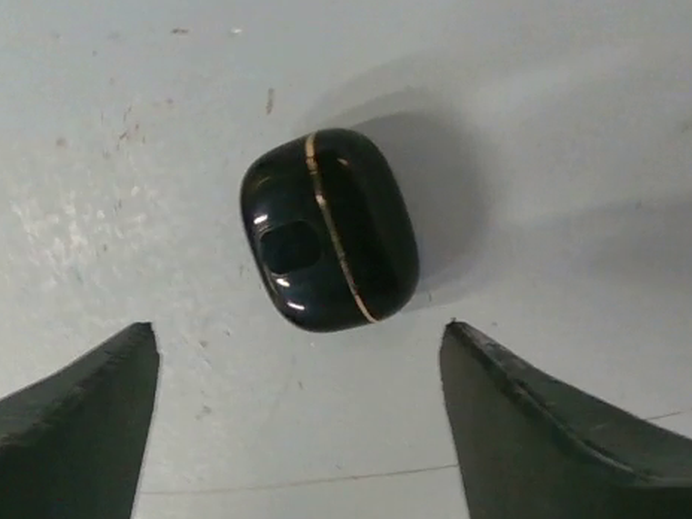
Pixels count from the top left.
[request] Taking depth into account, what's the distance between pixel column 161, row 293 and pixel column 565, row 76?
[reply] about 14.3 centimetres
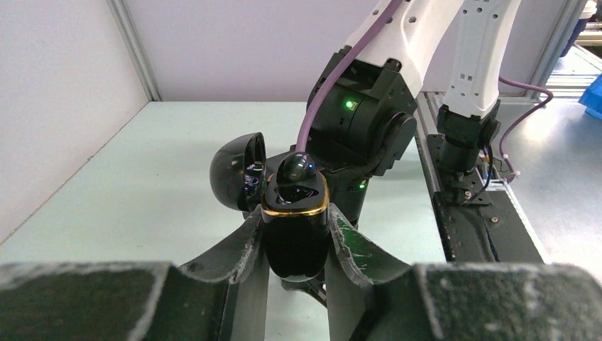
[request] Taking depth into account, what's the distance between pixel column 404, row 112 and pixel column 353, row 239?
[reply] about 18.1 centimetres
